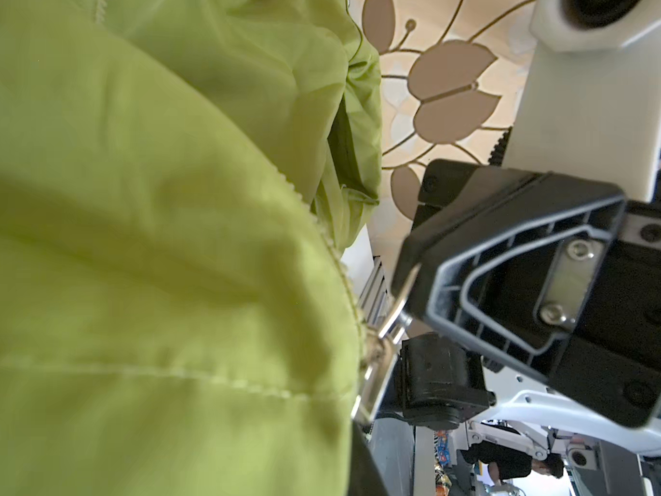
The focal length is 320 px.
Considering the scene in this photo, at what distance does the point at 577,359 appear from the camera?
0.12 meters

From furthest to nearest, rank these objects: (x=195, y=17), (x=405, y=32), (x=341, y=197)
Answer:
(x=405, y=32) > (x=341, y=197) > (x=195, y=17)

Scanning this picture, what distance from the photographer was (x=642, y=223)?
4.60 inches

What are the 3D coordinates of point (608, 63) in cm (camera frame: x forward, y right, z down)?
(11.6, 9.3, -5.8)

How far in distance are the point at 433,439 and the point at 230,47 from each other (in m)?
0.84

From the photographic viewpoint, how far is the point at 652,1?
0.10m

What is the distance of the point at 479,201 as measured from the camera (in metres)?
0.10

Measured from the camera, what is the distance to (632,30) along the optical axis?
0.11 m

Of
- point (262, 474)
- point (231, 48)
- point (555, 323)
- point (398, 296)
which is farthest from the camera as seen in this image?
point (231, 48)

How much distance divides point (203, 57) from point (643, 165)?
20.3 centimetres

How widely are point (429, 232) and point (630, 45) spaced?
96 millimetres

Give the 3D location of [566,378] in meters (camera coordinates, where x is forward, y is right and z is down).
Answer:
(0.119, 0.082, 0.043)

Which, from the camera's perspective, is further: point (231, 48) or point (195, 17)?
point (231, 48)

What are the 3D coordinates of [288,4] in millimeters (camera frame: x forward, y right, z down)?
(252, -34, -178)

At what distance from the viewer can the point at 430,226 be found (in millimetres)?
85

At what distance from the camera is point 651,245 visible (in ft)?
0.38

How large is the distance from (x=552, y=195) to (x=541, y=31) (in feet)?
0.20

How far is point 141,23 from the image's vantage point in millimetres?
146

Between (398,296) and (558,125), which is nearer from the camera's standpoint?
(398,296)

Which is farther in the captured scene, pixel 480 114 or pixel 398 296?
pixel 480 114

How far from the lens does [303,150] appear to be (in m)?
0.24

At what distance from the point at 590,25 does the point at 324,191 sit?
0.608ft

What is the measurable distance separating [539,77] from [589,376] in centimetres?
10.2
